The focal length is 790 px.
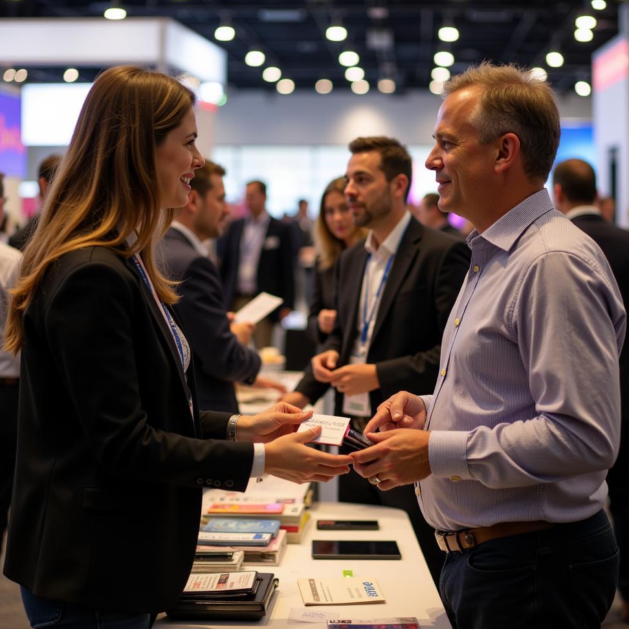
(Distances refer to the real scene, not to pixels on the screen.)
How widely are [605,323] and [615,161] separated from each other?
10847mm

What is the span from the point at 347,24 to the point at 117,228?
13.8 metres

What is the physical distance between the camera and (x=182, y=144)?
1.61 meters

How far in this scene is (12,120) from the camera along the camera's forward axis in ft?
27.9

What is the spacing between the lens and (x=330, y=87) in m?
19.8

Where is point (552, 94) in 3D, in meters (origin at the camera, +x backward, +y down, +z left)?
(-1.70, -0.47, -0.51)

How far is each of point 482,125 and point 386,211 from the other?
4.71 ft

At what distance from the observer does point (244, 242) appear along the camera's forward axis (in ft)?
26.7

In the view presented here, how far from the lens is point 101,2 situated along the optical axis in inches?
519

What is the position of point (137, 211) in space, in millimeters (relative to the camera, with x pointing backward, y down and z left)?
(-1508, -196, 338)

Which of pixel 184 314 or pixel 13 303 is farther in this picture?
pixel 184 314

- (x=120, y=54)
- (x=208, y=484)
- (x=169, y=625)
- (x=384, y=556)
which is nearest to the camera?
(x=208, y=484)

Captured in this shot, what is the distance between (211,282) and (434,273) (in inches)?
35.7

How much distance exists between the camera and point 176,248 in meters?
3.16

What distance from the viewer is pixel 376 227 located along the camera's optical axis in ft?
10.2

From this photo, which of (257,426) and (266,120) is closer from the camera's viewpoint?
(257,426)

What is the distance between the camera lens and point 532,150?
165 cm

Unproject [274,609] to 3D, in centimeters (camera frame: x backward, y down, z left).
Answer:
(-181, 68, 9)

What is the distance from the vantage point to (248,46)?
15921 mm

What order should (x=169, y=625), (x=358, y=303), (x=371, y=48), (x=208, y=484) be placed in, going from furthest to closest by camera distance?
(x=371, y=48), (x=358, y=303), (x=169, y=625), (x=208, y=484)

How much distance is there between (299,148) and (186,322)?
17912 mm

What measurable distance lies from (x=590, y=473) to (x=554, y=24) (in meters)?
14.1

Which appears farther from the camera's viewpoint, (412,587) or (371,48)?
(371,48)
